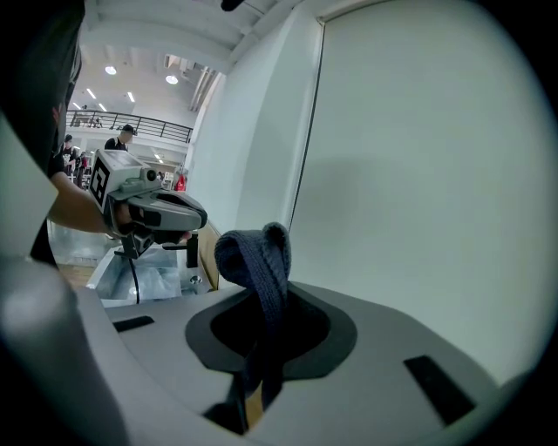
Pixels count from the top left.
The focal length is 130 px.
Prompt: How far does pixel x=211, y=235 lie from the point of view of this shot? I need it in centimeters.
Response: 58.3 cm

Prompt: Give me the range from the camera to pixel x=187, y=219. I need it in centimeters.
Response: 13.8 cm

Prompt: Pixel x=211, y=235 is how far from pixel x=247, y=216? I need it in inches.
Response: 10.9 in

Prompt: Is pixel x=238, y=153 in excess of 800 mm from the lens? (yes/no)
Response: No

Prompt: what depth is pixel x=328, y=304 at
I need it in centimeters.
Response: 6.6 cm

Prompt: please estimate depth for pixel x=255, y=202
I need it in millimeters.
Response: 440 mm

